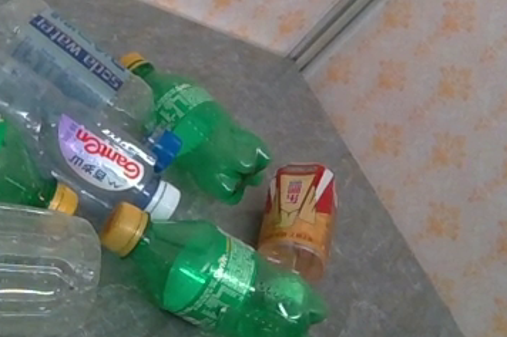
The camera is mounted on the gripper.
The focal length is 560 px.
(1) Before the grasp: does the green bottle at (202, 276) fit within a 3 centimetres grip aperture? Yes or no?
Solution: no
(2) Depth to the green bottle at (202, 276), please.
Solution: about 33.7 centimetres
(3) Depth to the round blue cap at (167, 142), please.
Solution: about 42.3 centimetres
